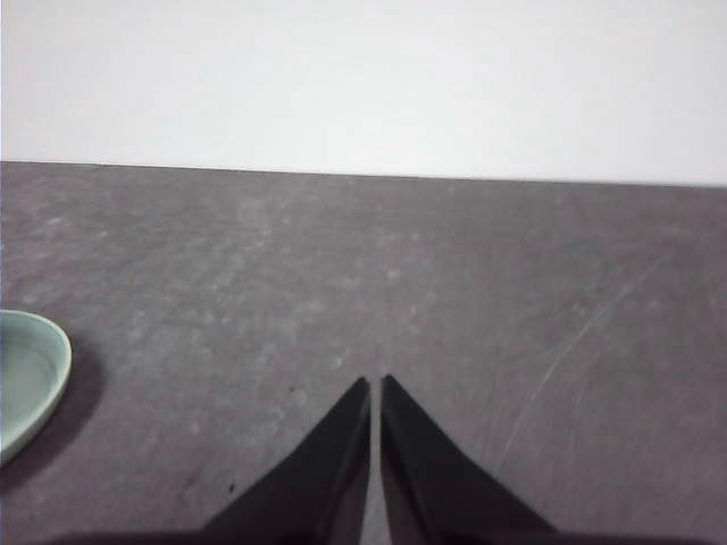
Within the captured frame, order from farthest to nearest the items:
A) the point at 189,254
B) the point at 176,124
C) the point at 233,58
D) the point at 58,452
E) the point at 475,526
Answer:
the point at 176,124
the point at 233,58
the point at 189,254
the point at 58,452
the point at 475,526

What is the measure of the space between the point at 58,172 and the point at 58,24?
0.20 meters

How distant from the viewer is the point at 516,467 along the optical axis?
299 mm

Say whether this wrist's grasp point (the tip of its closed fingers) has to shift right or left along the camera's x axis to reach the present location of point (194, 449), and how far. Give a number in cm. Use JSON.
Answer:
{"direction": "left", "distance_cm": 10.8}

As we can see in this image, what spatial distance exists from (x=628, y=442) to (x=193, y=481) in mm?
259

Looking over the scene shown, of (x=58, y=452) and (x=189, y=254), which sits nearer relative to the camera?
(x=58, y=452)

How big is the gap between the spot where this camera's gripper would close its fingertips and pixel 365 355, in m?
0.26

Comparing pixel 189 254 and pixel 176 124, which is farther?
pixel 176 124

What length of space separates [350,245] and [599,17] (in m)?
0.40

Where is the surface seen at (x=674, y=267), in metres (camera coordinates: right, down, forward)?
(0.290, -0.003, 0.495)

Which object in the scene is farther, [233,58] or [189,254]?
[233,58]

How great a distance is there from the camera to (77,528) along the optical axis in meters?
0.27

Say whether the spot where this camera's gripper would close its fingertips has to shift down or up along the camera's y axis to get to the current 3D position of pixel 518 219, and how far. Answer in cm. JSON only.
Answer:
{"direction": "up", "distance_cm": 8.9}

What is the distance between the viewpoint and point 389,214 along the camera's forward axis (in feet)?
2.00

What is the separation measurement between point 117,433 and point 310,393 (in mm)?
122

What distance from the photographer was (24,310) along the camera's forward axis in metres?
0.44

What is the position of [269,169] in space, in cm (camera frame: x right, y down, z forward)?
(-14.7, -14.5, 73.2)

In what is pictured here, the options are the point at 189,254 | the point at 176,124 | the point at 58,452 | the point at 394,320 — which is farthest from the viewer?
the point at 176,124

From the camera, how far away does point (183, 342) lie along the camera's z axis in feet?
1.32

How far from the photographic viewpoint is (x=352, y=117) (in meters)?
0.68

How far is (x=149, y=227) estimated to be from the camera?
579mm

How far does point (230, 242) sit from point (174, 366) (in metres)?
0.20

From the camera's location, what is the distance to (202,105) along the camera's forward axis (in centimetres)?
69.7

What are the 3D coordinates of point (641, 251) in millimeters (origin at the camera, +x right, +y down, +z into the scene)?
(273, -20, 523)

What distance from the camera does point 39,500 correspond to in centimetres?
28.0

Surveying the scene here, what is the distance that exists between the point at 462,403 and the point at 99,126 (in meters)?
0.66

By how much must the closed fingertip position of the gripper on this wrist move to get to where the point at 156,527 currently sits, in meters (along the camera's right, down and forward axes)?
(-0.113, 0.104, 0.144)
